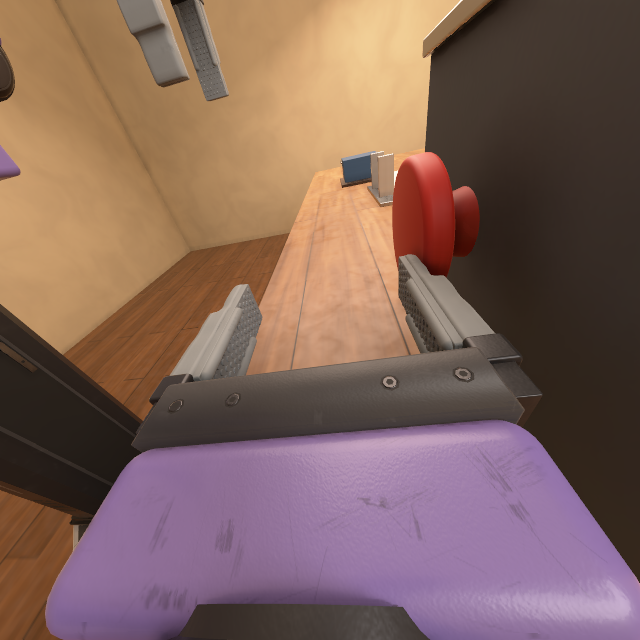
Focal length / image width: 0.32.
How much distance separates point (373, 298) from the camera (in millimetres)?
366

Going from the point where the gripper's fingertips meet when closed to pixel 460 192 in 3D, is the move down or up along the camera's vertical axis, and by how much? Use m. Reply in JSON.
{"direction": "up", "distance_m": 0.054}

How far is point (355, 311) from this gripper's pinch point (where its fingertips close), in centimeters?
20.3

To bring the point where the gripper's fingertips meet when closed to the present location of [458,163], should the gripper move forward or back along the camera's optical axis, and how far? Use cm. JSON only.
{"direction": "forward", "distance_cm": 3.1}

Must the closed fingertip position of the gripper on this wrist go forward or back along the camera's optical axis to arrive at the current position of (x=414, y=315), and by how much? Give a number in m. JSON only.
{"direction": "back", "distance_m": 0.032}

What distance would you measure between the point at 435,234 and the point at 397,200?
6.1cm

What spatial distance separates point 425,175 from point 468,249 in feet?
0.177

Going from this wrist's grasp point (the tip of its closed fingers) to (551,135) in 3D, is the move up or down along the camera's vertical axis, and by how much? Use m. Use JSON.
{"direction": "up", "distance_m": 0.062}

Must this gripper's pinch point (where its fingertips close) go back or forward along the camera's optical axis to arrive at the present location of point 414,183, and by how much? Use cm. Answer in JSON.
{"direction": "back", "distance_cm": 3.1}

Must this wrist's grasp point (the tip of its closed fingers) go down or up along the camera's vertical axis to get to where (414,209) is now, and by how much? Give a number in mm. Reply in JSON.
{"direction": "up", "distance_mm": 40}

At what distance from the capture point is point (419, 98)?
2.357 meters

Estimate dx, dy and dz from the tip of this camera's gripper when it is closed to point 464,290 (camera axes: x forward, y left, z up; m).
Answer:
(0.048, -0.120, 0.005)

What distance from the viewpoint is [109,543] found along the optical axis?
0.044m

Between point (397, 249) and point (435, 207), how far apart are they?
2.69 inches

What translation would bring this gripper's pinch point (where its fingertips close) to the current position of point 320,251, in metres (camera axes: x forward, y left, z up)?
(0.411, 0.002, 0.145)

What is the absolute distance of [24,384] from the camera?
475 millimetres

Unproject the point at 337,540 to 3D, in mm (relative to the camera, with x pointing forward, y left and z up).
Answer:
(38, -3, -36)

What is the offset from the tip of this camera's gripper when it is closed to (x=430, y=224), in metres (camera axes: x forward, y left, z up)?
(-0.039, -0.051, 0.027)

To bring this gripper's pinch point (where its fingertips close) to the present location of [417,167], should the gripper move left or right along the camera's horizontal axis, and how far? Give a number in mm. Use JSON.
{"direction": "right", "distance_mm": 47}

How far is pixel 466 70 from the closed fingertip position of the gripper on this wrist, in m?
0.176
